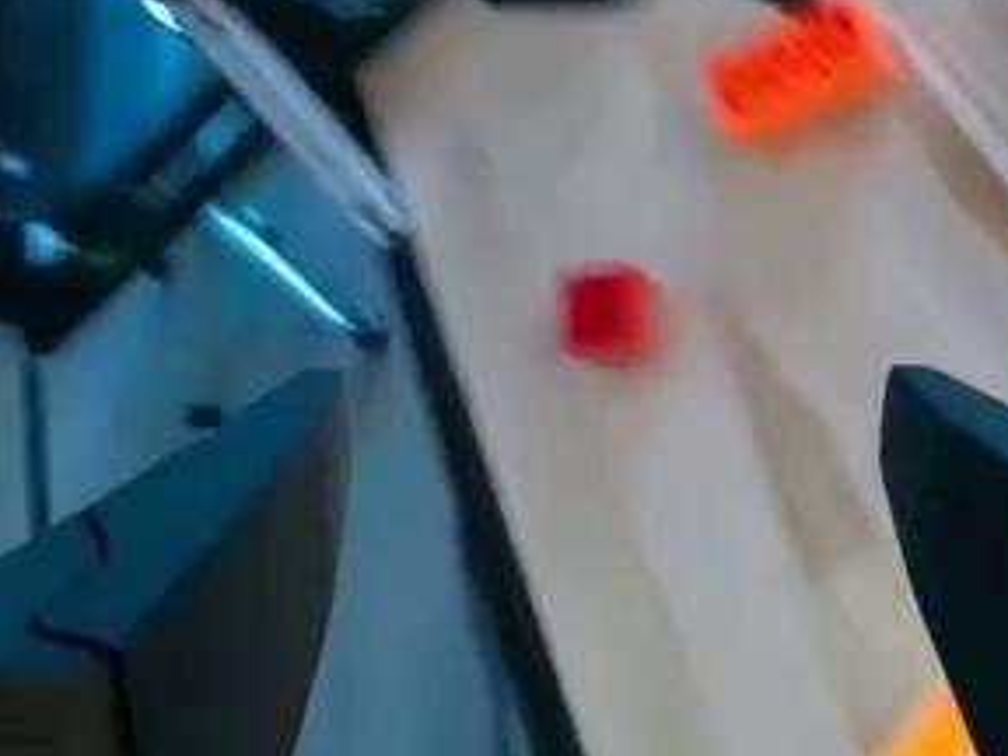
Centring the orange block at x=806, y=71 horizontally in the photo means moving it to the left.
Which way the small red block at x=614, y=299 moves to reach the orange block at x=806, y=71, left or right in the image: right.
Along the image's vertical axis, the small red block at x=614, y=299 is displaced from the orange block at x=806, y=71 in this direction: down.
